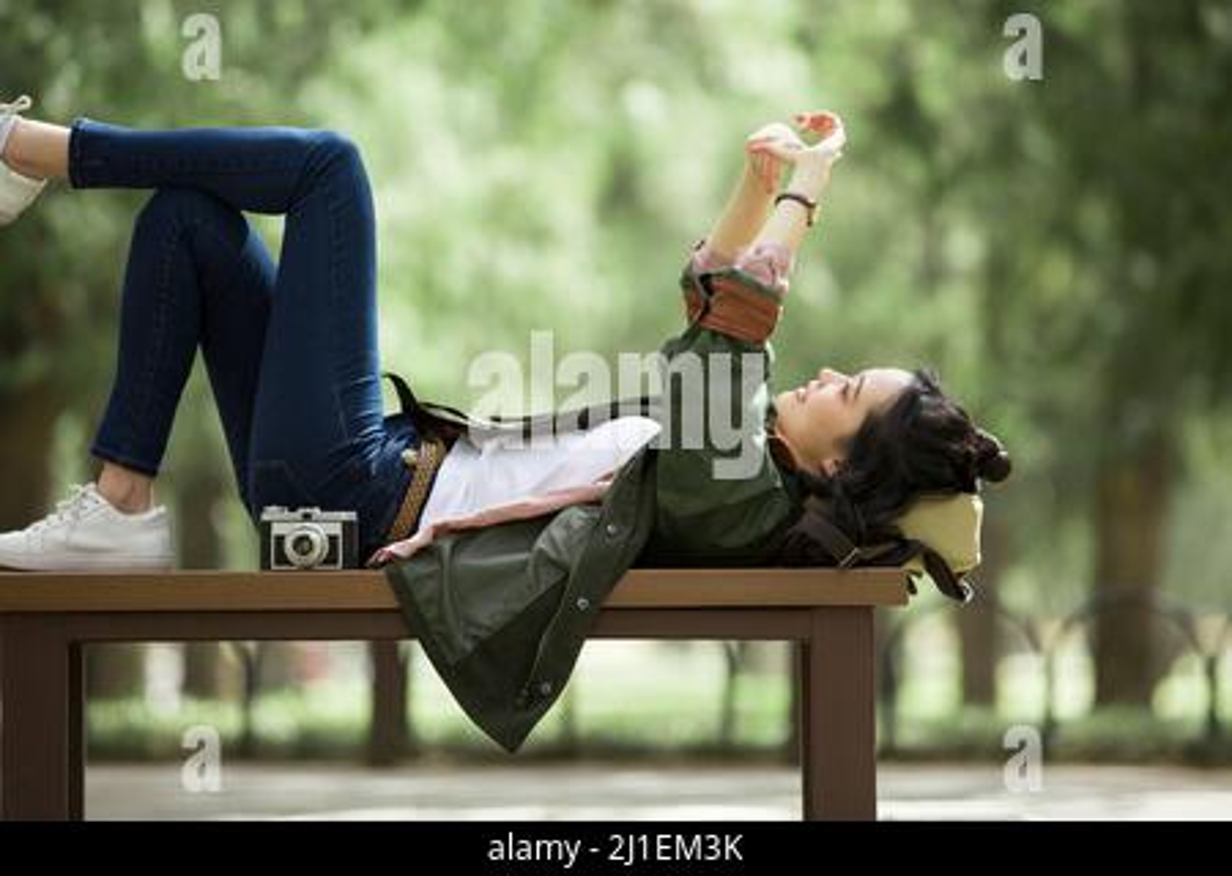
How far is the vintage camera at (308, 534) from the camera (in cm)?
877.9
